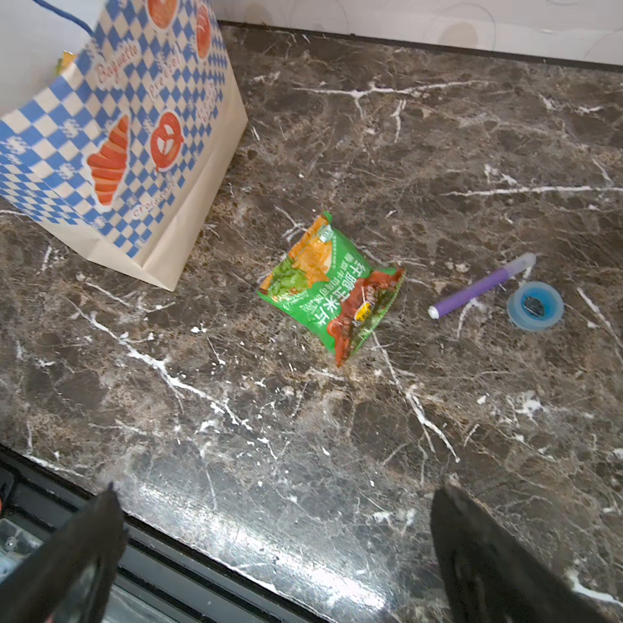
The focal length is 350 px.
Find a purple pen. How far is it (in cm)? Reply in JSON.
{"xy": [482, 286], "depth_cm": 40.2}
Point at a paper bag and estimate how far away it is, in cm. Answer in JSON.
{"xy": [126, 161], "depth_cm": 30.9}
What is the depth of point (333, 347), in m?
0.405
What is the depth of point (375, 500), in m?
0.376
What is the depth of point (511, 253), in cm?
42.4
